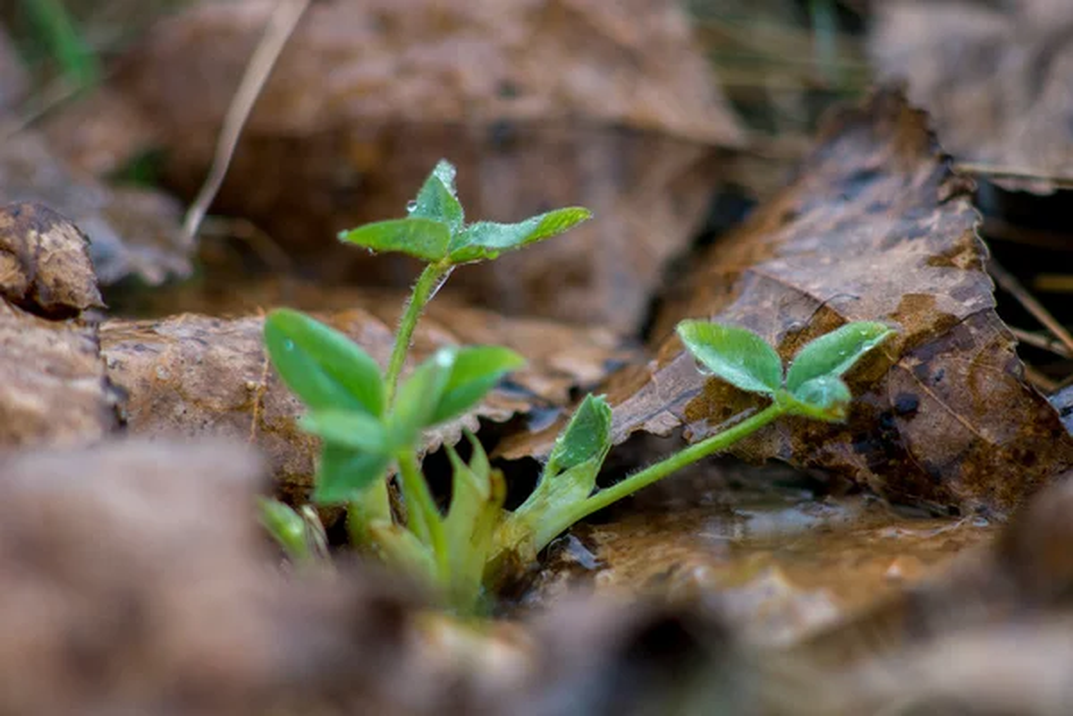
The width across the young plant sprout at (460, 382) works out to 5.4 centimetres.
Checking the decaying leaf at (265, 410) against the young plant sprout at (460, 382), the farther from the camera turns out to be the decaying leaf.
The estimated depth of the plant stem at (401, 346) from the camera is 15.4 centimetres.
